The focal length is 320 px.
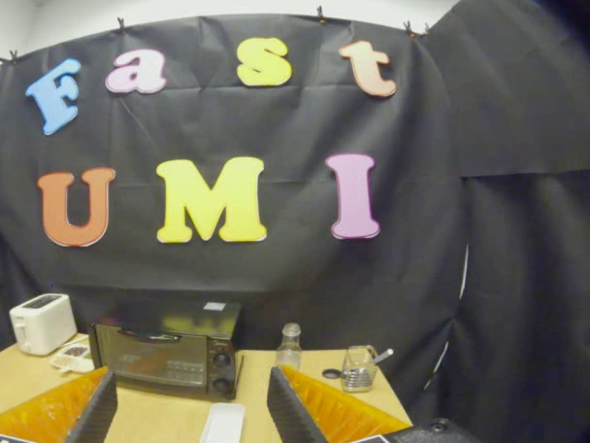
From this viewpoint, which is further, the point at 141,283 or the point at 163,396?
the point at 141,283

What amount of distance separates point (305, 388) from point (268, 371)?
70.4cm

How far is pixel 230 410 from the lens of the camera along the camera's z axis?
0.488 metres

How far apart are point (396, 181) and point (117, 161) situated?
2.911 feet

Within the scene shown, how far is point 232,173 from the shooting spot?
933 millimetres

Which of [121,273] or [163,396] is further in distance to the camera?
[121,273]

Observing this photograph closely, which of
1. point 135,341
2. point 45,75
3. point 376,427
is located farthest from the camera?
point 45,75

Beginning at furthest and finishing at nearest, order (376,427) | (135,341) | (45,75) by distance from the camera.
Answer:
(45,75) → (135,341) → (376,427)

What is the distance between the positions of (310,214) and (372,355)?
484mm

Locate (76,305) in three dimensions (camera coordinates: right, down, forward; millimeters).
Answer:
(-688, 304, 784)

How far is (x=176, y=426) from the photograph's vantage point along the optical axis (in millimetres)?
444

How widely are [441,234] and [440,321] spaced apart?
13.25 inches

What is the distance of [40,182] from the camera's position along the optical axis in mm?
761

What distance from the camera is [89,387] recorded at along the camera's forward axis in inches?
3.60

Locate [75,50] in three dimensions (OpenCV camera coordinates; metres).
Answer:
(-0.713, -0.779, 0.782)

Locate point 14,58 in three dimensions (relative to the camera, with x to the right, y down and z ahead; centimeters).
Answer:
(-92.4, -76.8, 64.8)

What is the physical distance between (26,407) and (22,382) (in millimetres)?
743

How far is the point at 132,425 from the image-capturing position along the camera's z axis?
424 mm

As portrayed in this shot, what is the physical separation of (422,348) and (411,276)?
0.313 meters

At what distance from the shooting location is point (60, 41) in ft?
2.475

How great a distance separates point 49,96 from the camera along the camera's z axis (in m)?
0.745

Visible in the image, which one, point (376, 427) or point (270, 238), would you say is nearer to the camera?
point (376, 427)

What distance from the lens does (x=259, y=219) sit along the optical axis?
93.8 centimetres
